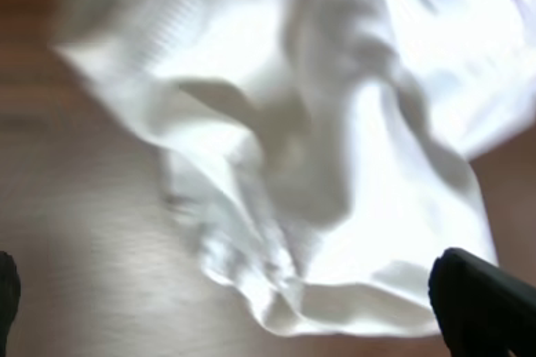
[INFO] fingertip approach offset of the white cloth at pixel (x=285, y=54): 13 cm
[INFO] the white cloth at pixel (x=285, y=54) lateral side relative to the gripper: right
